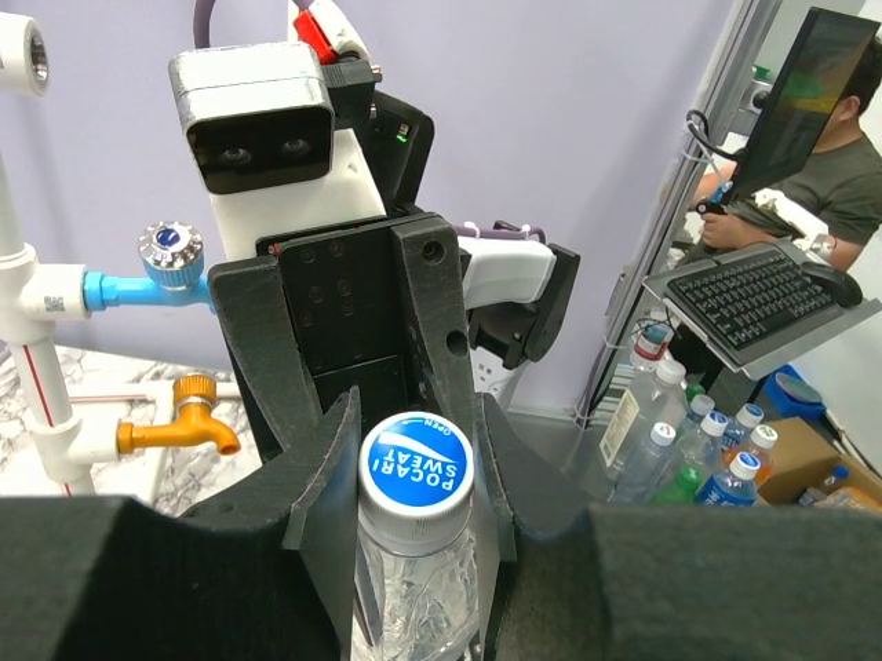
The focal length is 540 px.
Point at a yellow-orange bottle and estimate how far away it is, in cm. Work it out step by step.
Pixel: (764, 437)
Edge pixels: (743, 442), (772, 471)
Apparent size = √((772 - 743)² + (471 - 442)²) = 41 px
Actual size ≈ 5.5 cm
Depth = focal length × actual size / apparent size = 540 × 5.5 / 41 = 72.4 cm
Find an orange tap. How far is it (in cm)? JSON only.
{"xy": [195, 427], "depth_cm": 47.7}
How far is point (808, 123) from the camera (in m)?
0.70
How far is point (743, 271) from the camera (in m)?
0.80
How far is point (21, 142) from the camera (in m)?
0.78
